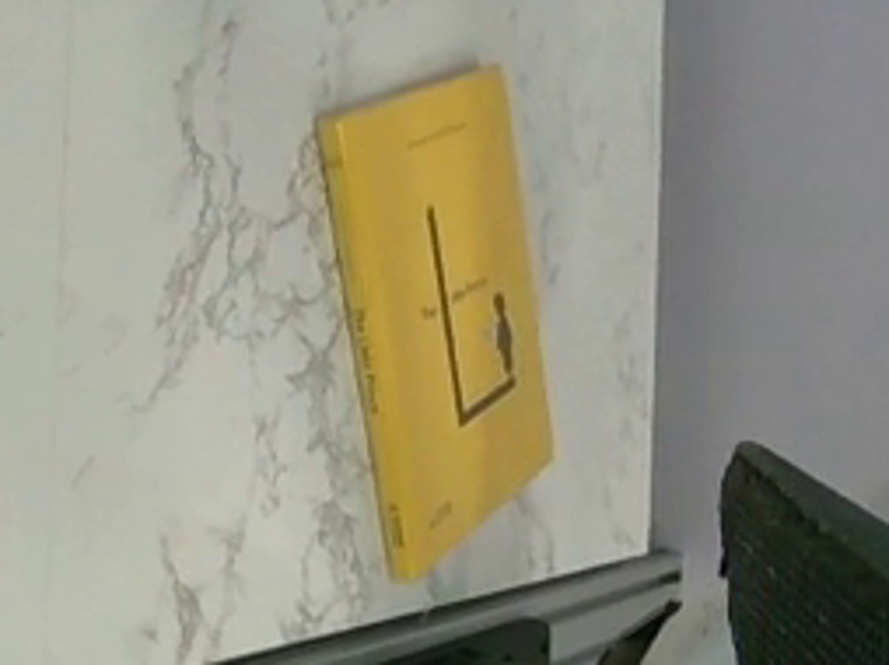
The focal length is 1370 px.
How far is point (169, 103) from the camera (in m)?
0.514
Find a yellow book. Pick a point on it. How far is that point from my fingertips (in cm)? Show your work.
Where the fingertips would meet: at (347, 480), depth ≈ 14.9 cm
Yellow book: at (425, 180), depth ≈ 63.4 cm
Forward = object depth - fingertip depth = 63.4 - 14.9 = 48.5 cm
Right of the fingertips ≈ 3.1 cm
Down from the fingertips ≈ -7.8 cm
Distance = √(forward² + right² + down²) = √(48.5² + 3.1² + (-7.8)²) = 49.2 cm
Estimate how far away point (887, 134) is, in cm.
85.3
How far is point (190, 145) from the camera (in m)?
0.524
